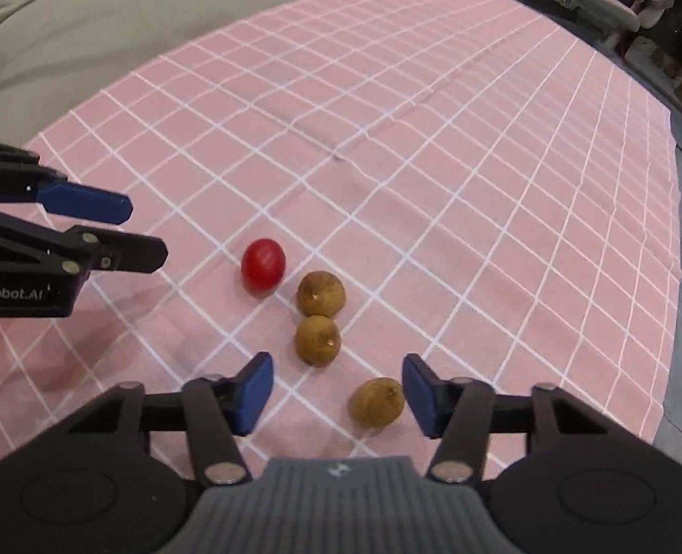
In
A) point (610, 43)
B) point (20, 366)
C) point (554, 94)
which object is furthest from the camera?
point (610, 43)

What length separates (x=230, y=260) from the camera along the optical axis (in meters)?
0.237

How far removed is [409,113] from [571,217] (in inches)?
7.01

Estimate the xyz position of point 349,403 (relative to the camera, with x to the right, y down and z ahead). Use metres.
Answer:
(0.005, 0.070, 0.206)

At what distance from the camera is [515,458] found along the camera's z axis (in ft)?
0.647

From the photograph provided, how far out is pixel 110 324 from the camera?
204 mm

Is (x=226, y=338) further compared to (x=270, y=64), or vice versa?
(x=270, y=64)

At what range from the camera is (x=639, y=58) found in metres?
2.017

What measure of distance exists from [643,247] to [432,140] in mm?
247

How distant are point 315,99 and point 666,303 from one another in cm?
39.1

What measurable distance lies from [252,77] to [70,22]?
370 millimetres

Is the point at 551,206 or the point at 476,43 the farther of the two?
the point at 476,43

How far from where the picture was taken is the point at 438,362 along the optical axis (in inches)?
8.84

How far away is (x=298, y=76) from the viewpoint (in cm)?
34.1

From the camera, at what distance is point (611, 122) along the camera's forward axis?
42.1cm

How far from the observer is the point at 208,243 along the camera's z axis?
0.786 feet

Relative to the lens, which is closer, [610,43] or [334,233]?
[334,233]

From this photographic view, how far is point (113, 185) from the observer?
0.825 ft

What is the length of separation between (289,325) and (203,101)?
0.734 feet

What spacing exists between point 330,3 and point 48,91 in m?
0.390

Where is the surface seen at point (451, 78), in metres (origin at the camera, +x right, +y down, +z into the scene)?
(0.124, -0.223, 0.382)

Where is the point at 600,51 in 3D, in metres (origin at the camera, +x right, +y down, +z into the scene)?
(1.381, -1.191, 1.448)

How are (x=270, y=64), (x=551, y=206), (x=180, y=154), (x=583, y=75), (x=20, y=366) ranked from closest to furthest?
1. (x=20, y=366)
2. (x=180, y=154)
3. (x=551, y=206)
4. (x=270, y=64)
5. (x=583, y=75)
